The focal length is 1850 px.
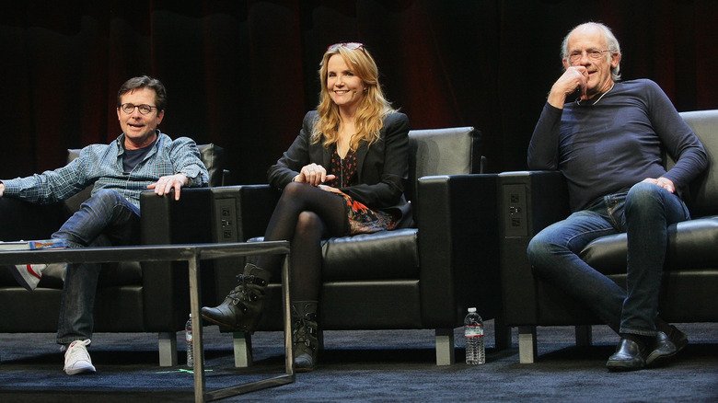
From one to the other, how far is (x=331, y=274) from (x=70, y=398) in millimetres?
1356

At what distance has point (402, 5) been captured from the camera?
29.5 feet

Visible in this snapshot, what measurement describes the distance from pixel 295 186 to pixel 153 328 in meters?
0.77

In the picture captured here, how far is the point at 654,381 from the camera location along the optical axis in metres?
4.66

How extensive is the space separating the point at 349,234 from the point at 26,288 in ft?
3.59

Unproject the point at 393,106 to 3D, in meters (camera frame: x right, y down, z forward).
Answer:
(0.17, -0.46, 9.01)

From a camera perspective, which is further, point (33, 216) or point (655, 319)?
point (33, 216)

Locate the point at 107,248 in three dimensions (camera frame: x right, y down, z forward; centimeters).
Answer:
(-59, 11, 431)

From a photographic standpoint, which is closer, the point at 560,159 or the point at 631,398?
the point at 631,398

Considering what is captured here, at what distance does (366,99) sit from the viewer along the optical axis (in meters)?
6.86

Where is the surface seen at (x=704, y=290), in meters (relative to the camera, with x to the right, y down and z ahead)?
(0.99, 0.25, 5.29)

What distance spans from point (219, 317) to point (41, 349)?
2.69 metres

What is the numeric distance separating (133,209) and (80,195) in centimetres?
92

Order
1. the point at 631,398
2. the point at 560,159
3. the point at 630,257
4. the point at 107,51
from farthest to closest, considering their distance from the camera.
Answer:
the point at 107,51 > the point at 560,159 > the point at 630,257 > the point at 631,398

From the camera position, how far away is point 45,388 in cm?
525

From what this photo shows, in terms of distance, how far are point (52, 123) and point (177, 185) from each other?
4.22 metres

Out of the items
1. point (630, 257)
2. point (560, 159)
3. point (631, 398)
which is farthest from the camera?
point (560, 159)

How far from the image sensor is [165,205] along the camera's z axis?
247 inches

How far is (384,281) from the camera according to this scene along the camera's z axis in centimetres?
590

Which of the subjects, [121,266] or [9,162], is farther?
[9,162]

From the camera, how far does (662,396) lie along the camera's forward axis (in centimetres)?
420

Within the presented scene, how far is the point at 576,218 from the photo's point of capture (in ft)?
19.0

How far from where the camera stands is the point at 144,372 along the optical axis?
6027mm
